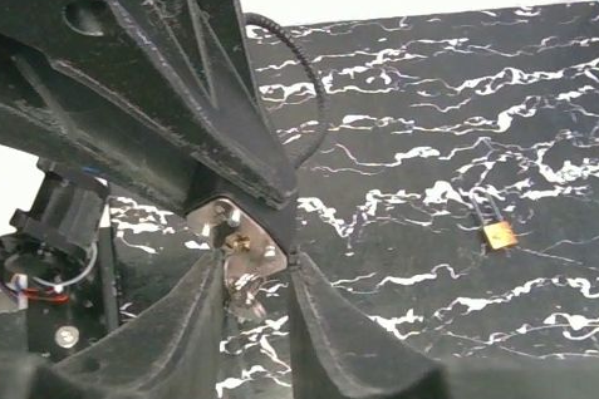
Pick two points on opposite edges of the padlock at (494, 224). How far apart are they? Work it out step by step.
True size ≈ 7.4 cm
Edges: (476, 188), (506, 247)
Apparent size = √((506 − 476)² + (247 − 188)²) = 66 px
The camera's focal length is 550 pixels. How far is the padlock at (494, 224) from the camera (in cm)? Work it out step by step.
Distance from the camera = focal length × true size ÷ apparent size = 550 × 7.4 ÷ 66 = 61.7 cm
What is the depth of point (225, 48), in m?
0.154
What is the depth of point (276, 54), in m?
0.668
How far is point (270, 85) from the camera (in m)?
0.646
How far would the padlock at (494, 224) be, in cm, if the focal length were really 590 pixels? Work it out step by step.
Distance from the camera = focal length × true size ÷ apparent size = 590 × 7.4 ÷ 66 = 66.2 cm
